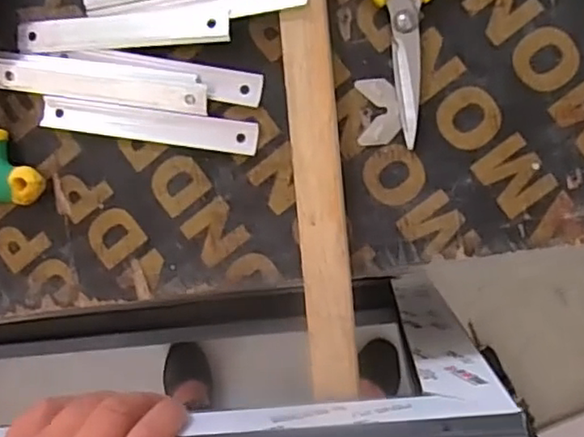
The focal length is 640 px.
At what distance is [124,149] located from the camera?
1.287 ft

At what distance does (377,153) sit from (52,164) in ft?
0.665

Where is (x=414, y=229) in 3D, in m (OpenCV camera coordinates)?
(0.071, 0.006, 0.376)

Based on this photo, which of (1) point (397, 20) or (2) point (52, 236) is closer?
(1) point (397, 20)

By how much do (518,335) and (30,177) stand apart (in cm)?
100.5

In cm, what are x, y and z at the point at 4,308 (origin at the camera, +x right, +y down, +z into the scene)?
(-18.5, 5.8, 40.4)

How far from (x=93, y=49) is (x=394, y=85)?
0.186m

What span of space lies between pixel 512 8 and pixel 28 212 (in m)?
0.317

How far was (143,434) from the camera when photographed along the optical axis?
31.3 centimetres

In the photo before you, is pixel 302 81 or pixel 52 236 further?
pixel 52 236

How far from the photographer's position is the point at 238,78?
386mm

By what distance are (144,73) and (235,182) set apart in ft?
0.285

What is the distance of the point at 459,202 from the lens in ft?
1.223

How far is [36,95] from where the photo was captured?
0.399m

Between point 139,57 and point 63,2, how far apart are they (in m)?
0.062

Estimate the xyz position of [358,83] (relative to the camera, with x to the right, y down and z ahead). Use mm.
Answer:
(39, -79, 378)

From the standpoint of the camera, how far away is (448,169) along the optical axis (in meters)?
0.373

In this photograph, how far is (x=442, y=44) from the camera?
370 millimetres

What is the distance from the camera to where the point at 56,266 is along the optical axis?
40.2 cm

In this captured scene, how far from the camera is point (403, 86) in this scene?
371 mm
